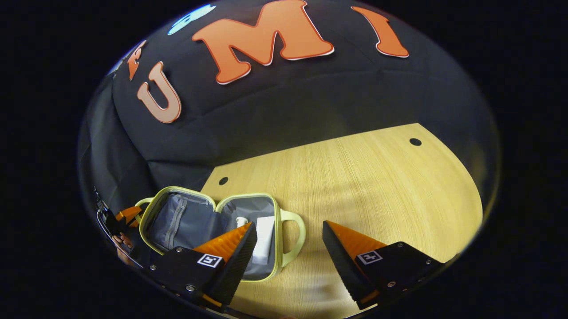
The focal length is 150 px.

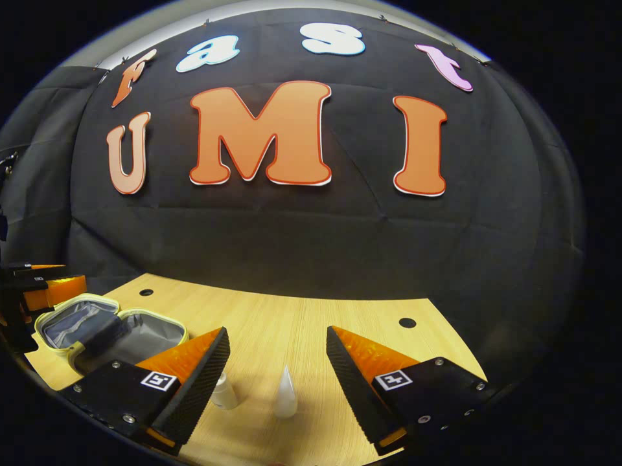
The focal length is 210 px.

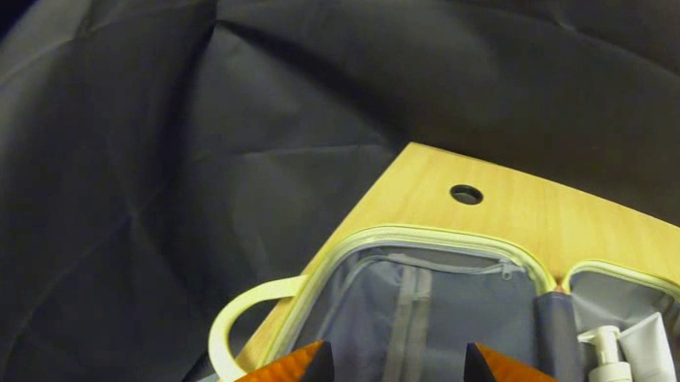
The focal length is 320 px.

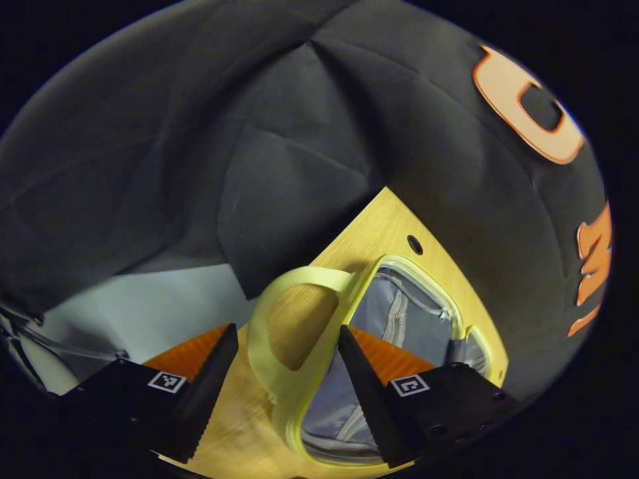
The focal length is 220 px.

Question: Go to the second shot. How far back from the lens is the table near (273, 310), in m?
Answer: About 0.530 m.

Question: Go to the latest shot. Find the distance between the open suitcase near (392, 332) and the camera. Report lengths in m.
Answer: About 0.229 m.

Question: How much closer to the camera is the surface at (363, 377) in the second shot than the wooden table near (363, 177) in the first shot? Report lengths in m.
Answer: 0.314 m.

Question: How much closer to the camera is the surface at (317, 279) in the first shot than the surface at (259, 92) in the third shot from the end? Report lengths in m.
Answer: 0.169 m.

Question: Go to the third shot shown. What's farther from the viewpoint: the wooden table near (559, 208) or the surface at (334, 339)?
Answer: The wooden table near (559, 208).

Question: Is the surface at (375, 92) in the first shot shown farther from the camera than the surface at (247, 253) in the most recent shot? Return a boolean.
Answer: False

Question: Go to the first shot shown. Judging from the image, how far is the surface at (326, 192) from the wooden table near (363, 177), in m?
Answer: About 0.127 m.

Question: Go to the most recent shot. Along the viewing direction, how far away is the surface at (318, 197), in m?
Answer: About 0.551 m.

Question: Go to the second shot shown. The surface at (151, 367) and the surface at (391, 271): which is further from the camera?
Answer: The surface at (391, 271).

